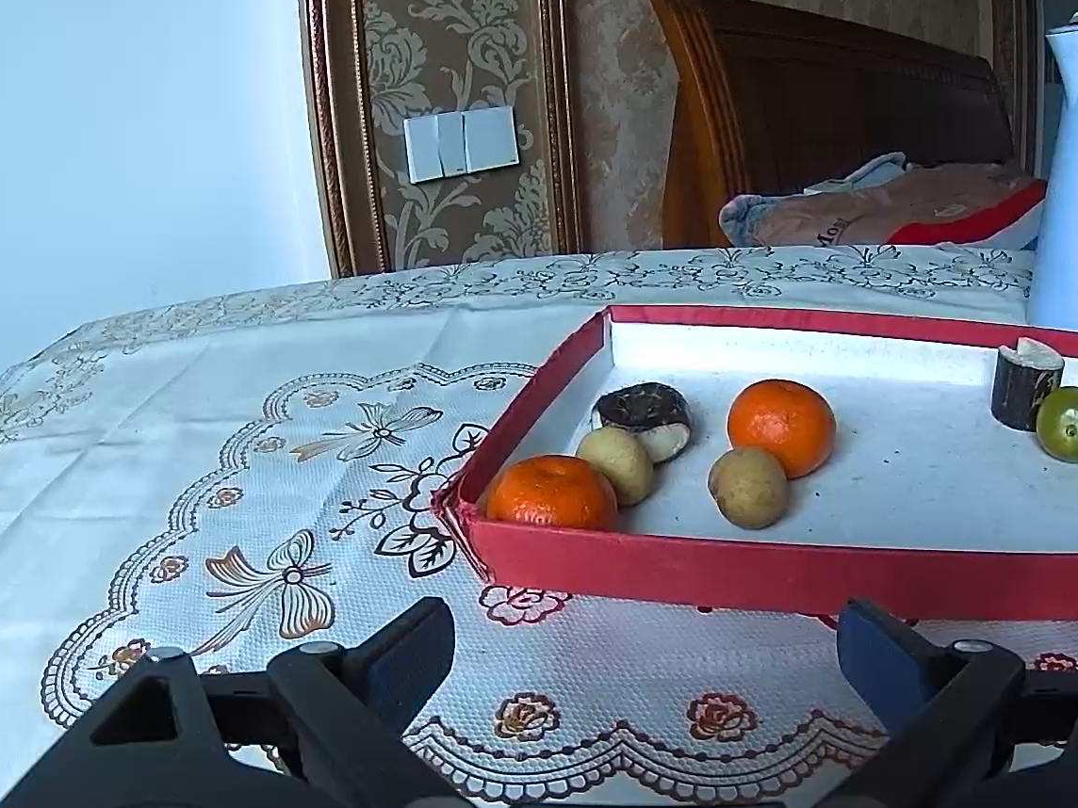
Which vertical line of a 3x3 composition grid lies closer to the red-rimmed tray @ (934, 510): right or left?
right
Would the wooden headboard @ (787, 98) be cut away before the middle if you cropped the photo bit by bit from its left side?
no
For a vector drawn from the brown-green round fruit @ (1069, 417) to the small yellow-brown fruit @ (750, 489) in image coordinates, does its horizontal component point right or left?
left
